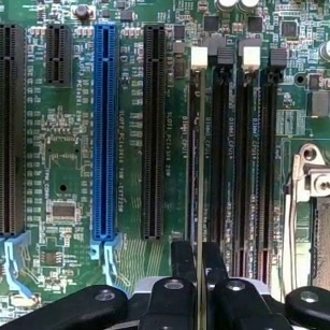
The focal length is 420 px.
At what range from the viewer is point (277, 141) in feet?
0.607

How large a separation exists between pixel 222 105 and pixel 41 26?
3.39 inches

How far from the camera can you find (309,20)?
17.9 cm

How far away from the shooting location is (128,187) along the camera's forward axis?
0.617 feet

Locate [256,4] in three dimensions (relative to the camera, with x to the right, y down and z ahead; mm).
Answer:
(38, -66, 171)

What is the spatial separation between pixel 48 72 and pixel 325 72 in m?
0.119

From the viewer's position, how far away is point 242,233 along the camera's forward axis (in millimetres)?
186

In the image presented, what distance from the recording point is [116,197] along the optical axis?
188 mm

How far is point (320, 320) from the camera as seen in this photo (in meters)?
0.099

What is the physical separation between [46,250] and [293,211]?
0.111m

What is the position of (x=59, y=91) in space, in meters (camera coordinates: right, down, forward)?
(-0.046, -0.032, 0.184)

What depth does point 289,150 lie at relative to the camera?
0.185 metres

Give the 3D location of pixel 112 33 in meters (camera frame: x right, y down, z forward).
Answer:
(-0.022, -0.055, 0.173)

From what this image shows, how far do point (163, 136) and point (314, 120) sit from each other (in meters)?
0.067

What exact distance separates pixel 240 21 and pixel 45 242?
0.130m

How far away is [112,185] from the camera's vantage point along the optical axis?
18.0 centimetres

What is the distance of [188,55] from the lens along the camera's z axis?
18.1 cm

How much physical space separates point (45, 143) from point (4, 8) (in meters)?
0.062
